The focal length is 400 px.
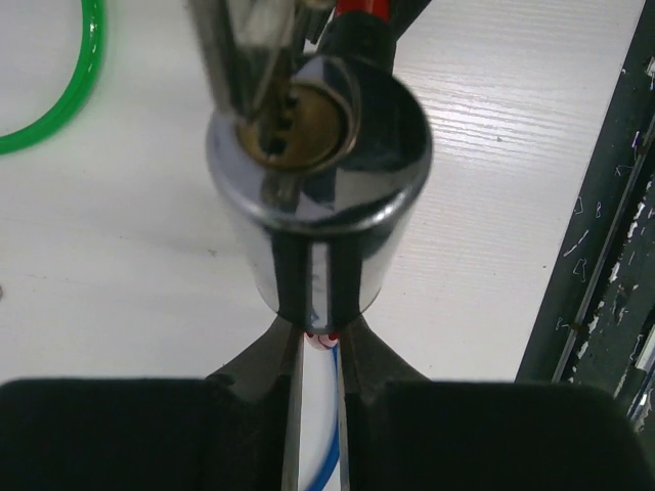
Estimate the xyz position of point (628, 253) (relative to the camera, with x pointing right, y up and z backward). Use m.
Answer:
(0.228, -0.002, -0.300)

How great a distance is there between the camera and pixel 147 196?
0.305m

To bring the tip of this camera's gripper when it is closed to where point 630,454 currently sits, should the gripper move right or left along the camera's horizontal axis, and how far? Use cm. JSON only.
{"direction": "right", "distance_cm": 2.8}

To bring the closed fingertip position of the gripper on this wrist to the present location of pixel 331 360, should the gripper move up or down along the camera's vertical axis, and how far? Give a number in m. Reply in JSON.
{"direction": "down", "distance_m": 0.077}

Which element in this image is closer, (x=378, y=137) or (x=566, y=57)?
(x=378, y=137)

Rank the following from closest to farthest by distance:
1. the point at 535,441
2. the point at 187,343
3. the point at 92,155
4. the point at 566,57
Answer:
the point at 535,441, the point at 566,57, the point at 92,155, the point at 187,343

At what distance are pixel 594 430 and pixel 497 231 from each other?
0.290 metres

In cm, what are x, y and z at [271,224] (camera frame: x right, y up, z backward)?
(-0.9, 0.4, -5.8)

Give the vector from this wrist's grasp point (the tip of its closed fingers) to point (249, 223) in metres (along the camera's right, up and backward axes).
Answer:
(-0.009, 0.023, 0.088)

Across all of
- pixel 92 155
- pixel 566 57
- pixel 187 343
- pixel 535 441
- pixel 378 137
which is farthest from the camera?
pixel 187 343

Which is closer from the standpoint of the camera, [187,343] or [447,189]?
[447,189]

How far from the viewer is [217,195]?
0.990 feet

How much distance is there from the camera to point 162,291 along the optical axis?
33.0 cm

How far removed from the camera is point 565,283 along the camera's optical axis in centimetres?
32.8

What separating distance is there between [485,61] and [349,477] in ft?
0.915

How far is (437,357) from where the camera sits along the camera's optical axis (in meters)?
0.338

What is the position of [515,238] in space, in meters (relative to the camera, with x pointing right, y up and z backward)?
(0.141, 0.009, -0.302)

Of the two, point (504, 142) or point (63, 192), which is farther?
point (63, 192)

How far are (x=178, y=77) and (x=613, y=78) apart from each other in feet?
0.974

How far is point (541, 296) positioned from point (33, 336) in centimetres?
43.8

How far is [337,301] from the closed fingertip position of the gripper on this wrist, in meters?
0.064

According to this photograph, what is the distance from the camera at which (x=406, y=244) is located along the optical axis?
0.307 meters

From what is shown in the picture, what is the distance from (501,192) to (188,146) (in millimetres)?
233

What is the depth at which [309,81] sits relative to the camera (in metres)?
0.062

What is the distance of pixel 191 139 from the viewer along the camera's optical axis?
0.948 ft

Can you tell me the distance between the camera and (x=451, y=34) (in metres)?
0.260
